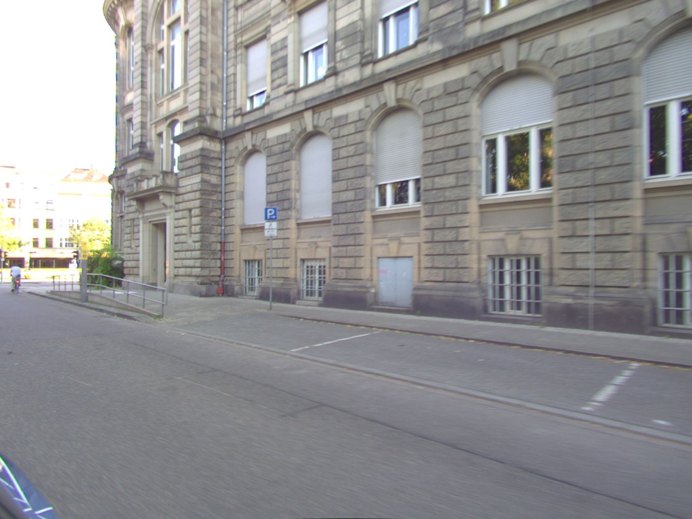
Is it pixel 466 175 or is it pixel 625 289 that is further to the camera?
pixel 466 175

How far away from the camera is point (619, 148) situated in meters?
8.68

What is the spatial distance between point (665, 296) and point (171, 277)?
57.6 feet

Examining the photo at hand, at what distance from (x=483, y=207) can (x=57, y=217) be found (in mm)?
88857

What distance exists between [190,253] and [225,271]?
5.51 ft

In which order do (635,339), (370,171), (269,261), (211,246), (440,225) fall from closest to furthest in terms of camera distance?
(635,339), (440,225), (370,171), (269,261), (211,246)

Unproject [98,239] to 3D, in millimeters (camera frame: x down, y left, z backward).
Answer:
(-3258, 42014, -73729)

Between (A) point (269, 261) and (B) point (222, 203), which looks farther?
(B) point (222, 203)

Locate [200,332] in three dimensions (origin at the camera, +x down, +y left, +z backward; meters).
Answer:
(1.74, 3.56, -10.61)

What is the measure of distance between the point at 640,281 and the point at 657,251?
0.63 m

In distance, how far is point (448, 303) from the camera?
11067 millimetres

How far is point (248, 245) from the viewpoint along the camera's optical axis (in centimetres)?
1754

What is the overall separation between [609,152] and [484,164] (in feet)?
9.62

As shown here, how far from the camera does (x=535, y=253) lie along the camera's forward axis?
990 cm

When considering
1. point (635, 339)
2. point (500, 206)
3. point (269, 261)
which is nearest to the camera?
point (635, 339)

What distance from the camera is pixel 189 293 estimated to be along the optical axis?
18.0 meters

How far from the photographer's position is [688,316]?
8.15 m

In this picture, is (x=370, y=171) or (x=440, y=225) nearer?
(x=440, y=225)

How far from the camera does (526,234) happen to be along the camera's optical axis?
10.1m

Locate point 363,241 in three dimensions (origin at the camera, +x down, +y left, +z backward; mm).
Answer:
(-524, -541, -13193)

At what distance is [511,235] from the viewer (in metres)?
10.2

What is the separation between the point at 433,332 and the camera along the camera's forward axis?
9.43 m

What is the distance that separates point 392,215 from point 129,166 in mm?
16432
